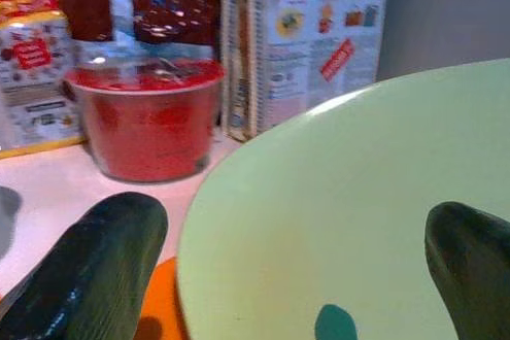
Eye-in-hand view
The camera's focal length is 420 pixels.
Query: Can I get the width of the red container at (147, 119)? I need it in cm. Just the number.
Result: 10.9
